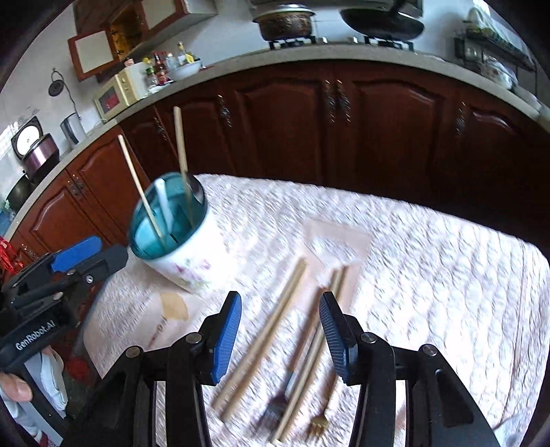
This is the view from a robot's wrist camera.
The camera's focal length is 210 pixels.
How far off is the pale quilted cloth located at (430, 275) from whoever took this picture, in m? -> 0.229 metres or so.
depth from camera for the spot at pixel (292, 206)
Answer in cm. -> Roughly 31.8 centimetres from the viewpoint.
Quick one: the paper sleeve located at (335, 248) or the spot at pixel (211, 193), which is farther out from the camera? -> That would be the spot at pixel (211, 193).
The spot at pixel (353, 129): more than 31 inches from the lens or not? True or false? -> false
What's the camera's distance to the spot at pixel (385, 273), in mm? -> The spot at pixel (385, 273) sits about 252 millimetres away.
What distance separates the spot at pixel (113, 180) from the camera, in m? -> Depth: 0.940 metres.
